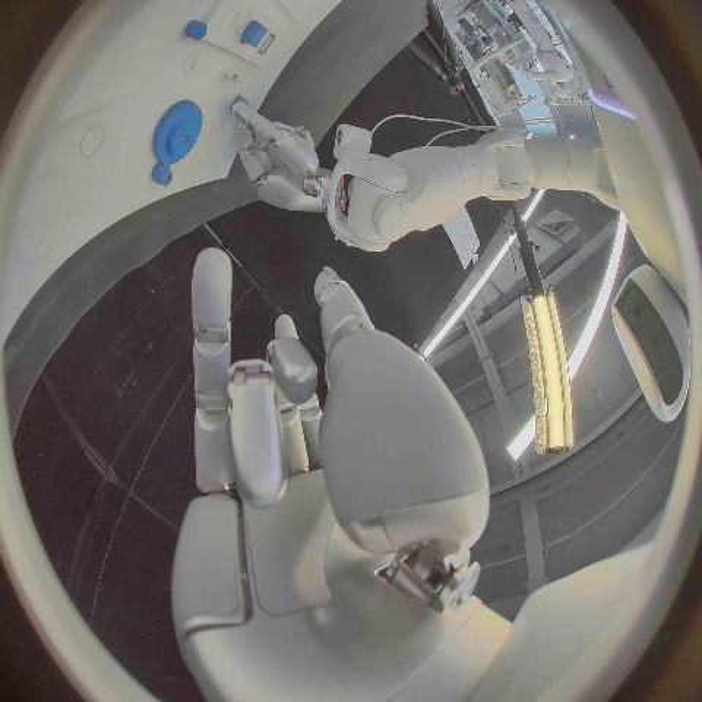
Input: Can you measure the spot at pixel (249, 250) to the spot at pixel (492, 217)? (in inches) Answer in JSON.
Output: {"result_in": 61.9}
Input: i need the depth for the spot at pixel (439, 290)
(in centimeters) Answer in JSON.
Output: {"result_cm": 118.3}
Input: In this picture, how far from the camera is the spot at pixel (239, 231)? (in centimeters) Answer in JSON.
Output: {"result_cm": 87.1}
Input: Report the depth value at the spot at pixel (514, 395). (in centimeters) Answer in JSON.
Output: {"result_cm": 214.5}
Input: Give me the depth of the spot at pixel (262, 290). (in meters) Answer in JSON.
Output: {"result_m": 1.015}
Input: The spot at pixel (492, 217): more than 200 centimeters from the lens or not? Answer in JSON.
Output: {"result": false}
